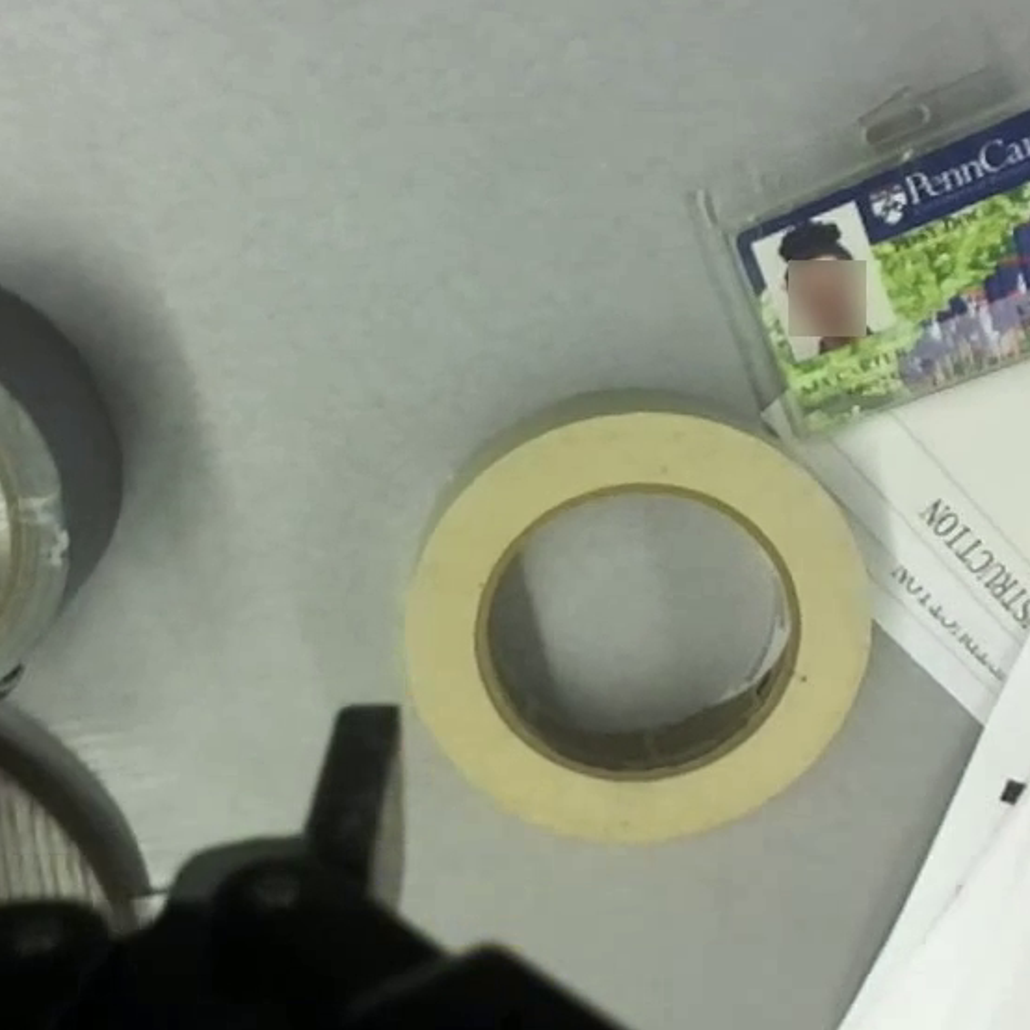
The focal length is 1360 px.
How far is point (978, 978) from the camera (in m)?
0.411
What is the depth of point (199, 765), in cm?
38.4
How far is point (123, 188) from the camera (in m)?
0.325
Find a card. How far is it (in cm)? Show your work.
Pixel: (941, 257)
Endpoints: (911, 155), (988, 372)
Size in the image = √((988 - 911)² + (372 - 155)²) = 230 px
Actual size ≈ 5.6 cm
Depth = focal length × actual size / size in the image = 1360 × 5.6 / 230 = 33.1 cm
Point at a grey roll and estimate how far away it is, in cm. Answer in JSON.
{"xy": [58, 424], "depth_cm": 31.1}
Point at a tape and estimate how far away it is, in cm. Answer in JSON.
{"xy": [642, 802], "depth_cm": 36.4}
